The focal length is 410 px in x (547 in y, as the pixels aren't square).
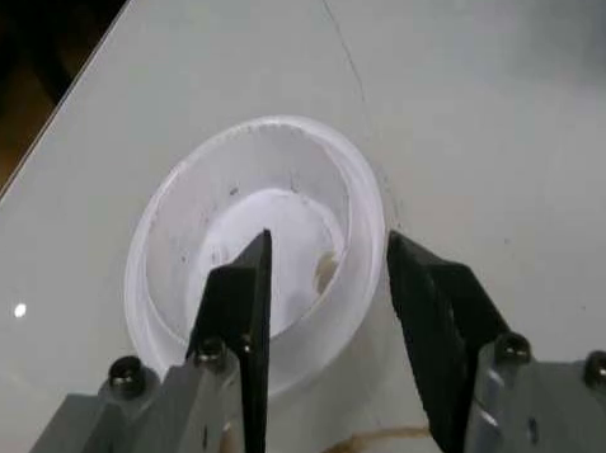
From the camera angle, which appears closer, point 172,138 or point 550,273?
point 550,273

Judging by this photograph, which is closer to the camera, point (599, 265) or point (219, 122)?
point (599, 265)

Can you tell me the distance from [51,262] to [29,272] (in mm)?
10

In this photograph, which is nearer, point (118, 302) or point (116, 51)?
point (118, 302)

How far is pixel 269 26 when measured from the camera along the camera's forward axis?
0.738 feet

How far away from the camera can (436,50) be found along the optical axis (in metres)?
0.19

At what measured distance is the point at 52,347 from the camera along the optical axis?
0.502 feet

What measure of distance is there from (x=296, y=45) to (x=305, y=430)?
0.15m

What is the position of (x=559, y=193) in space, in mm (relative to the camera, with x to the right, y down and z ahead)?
(91, -9, 148)

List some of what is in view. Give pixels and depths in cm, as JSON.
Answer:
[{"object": "white disc", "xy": [291, 180], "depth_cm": 18.7}]

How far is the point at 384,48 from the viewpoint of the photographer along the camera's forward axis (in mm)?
201

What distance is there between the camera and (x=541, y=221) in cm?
14.4

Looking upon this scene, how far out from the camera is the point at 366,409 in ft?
0.41

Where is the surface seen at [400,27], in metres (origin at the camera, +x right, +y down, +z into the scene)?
(0.048, -0.073, 0.206)

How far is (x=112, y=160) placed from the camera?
197 mm

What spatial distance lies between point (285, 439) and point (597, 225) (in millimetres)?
117

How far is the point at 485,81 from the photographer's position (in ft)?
0.59
